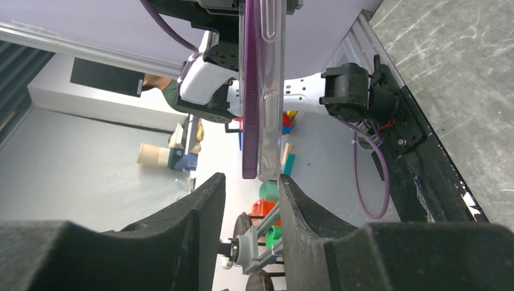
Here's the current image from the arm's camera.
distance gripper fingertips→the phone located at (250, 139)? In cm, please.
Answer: 3.3
